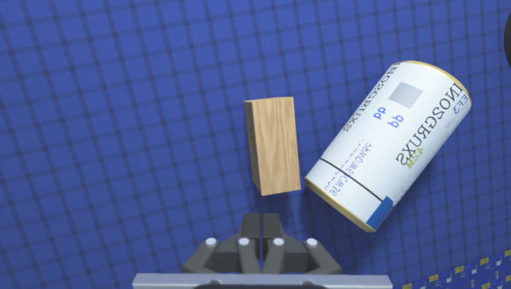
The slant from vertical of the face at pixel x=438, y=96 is 72°.
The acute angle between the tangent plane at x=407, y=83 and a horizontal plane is 56°.
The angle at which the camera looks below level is 76°.
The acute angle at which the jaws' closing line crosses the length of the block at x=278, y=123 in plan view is 84°.
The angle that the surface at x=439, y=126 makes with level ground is 8°.
